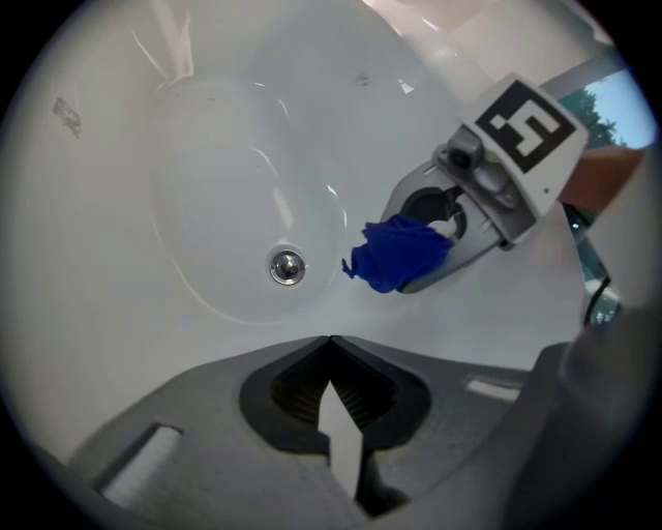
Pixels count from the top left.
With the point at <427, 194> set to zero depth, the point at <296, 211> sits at 18 centimetres.
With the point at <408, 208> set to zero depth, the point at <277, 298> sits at 14 centimetres.
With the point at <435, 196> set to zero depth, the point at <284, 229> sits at 17 centimetres.
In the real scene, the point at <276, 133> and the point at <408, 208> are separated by 35 centimetres, point to point.
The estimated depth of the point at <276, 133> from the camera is 29 centimetres.
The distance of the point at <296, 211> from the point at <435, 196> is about 25 centimetres.
